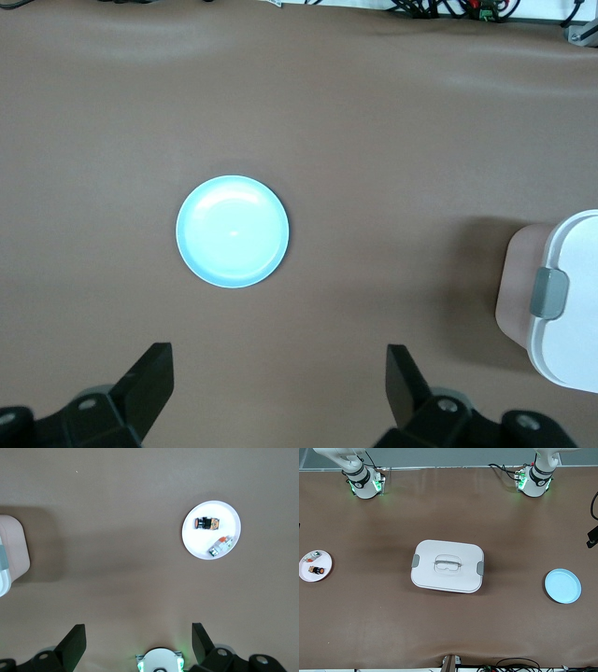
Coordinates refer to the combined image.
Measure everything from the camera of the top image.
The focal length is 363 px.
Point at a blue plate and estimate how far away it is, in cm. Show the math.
Pixel: (232, 230)
Edge pixels: (176, 231), (289, 231)
Size in the image = 289 - 176 = 113 px
Actual size ~ 18.7 cm
Depth = focal length * actual size / size in the image = 363 * 18.7 / 113 = 60.1 cm
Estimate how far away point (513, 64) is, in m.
0.603
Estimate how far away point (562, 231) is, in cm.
46.6
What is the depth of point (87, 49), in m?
0.601
